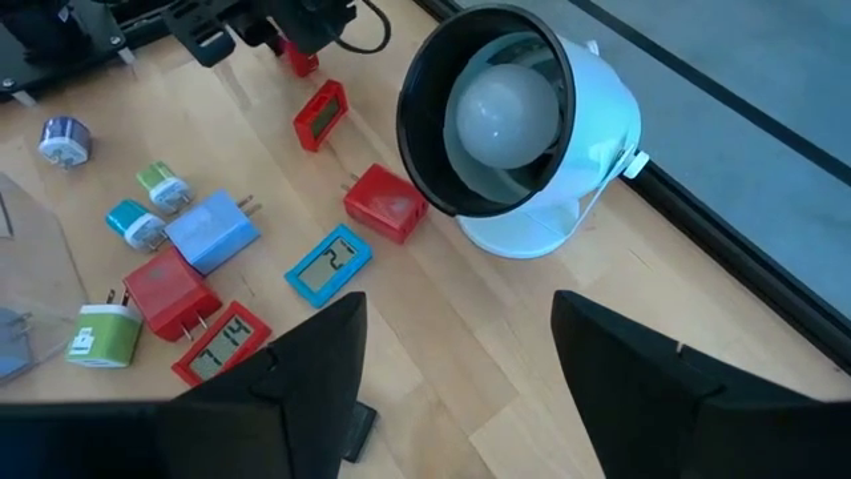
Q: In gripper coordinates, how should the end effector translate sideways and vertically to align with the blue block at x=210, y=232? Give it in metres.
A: Left: 0.180 m and down: 0.060 m
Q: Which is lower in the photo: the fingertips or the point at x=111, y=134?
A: The fingertips
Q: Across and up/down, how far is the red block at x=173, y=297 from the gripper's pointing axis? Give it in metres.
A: Left: 0.196 m and down: 0.097 m
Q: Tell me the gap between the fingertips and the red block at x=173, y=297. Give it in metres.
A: ~0.287 m
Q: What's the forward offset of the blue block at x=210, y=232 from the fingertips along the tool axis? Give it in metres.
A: ~0.226 m
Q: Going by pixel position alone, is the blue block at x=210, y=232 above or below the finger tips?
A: Above
